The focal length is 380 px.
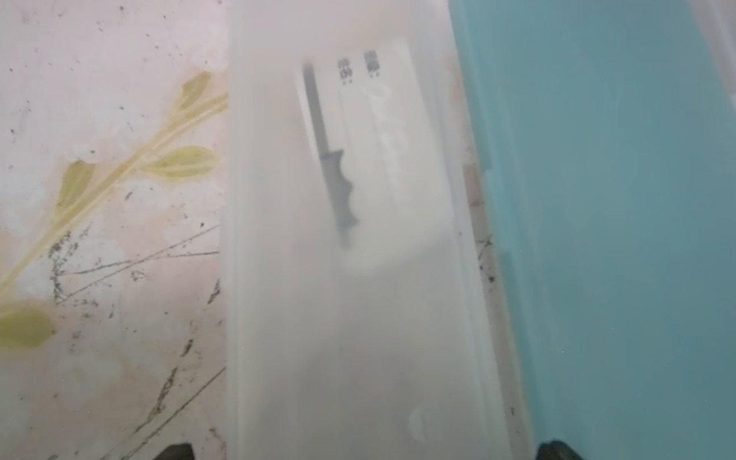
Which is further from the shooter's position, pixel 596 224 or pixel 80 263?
pixel 80 263

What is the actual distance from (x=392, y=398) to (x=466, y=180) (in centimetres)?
7.4

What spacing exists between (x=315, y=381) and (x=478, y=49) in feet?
0.388

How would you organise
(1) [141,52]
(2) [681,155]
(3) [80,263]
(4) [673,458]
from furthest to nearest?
(1) [141,52] → (3) [80,263] → (2) [681,155] → (4) [673,458]

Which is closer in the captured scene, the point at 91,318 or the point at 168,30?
the point at 91,318

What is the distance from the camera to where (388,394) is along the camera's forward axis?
4.61 inches

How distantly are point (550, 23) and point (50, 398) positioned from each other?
0.683 feet

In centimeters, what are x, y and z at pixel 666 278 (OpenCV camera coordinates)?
(8.3, 1.3, 10.7)

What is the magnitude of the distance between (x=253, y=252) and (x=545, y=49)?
0.120 metres

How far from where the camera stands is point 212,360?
0.124m

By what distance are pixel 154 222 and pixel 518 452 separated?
0.143m

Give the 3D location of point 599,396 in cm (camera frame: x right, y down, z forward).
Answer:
(6.1, 4.1, 9.9)

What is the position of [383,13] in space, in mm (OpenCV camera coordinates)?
(6, -83, 162)

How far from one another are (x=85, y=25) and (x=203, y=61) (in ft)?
0.201

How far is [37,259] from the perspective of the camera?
0.459 feet

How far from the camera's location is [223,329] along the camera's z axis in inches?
5.01

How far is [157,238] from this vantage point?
0.456 ft

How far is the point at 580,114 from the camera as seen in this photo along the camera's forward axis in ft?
0.407

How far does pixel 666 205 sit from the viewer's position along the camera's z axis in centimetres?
11.3

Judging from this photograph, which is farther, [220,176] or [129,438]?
[220,176]

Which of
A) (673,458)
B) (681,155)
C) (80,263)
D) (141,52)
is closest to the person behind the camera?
(673,458)

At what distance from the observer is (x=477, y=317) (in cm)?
12.2

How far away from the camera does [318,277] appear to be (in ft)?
0.428
